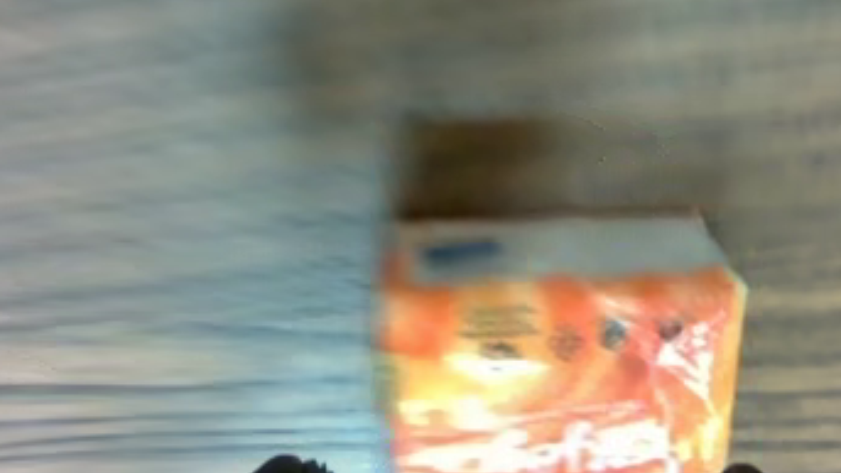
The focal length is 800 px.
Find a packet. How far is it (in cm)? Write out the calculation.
Pixel: (557, 336)
Endpoints: (392, 436), (728, 430)
Size in the image = √((728 − 392)² + (436 − 430)²) = 336 px
Real size ≈ 4.9 cm
Depth = focal length × real size / size in the image = 800 × 4.9 / 336 = 11.7 cm
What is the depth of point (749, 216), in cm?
13.6
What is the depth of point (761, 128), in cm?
12.9
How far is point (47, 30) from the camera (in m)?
0.116
